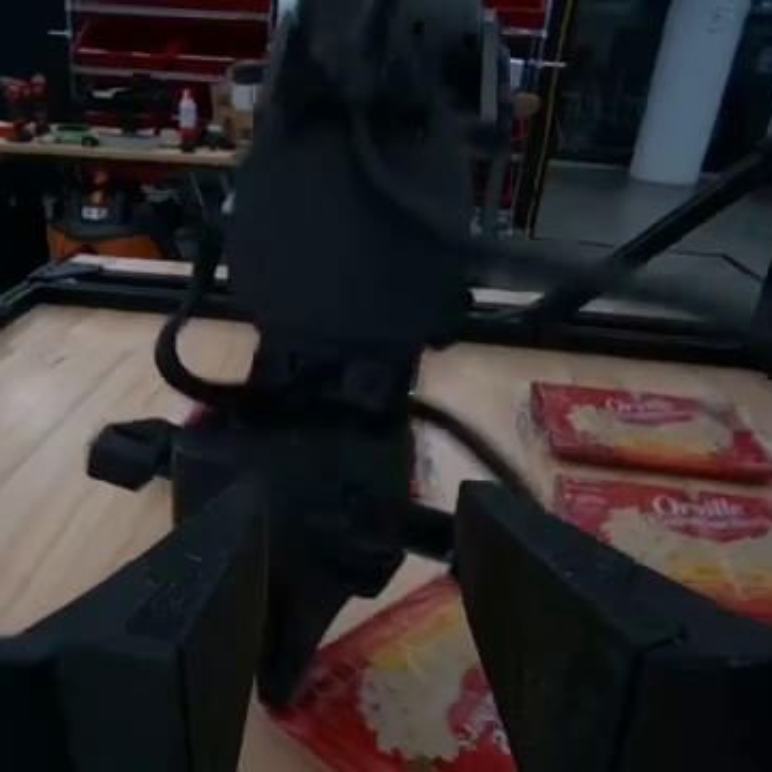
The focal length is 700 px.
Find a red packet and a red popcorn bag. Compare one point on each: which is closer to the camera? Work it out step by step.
Red packet: pixel (393, 710), depth ≈ 28.9 cm
Red popcorn bag: pixel (678, 436), depth ≈ 49.8 cm
Comparison: 28.9 < 49.8
Closer to the camera: red packet
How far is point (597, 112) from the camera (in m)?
4.44
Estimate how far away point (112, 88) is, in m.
3.17
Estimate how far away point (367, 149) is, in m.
0.17
